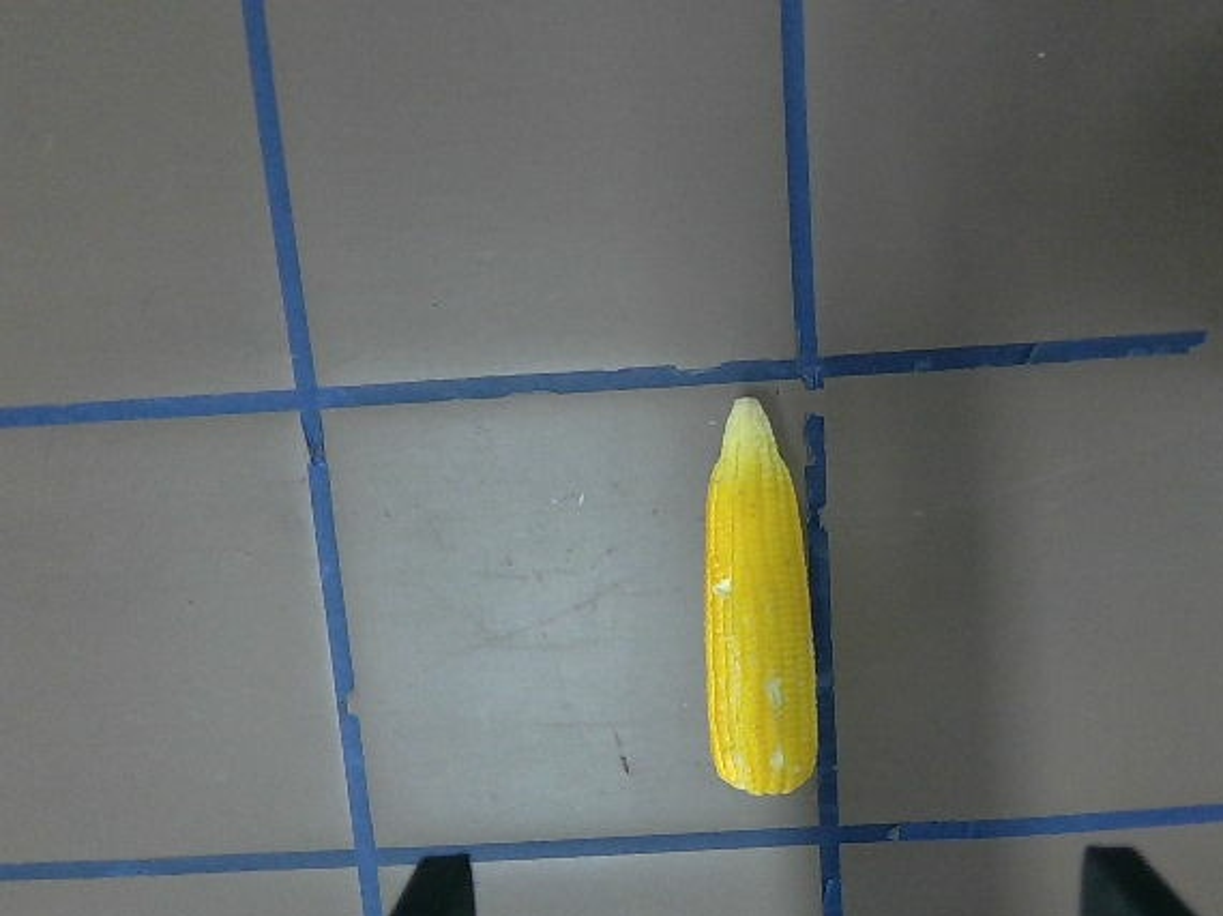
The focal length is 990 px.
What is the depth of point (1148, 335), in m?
0.461
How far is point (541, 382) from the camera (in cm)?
47.0
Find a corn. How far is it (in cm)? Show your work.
Location: (760, 653)
Edges: (746, 399), (766, 791)
Apparent size = sqrt((766 - 746)**2 + (791 - 399)**2) = 393 px
Physical size ~ 18.1 cm
Distance = focal length * physical size / apparent size = 990 * 18.1 / 393 = 45.6 cm
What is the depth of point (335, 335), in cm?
46.7
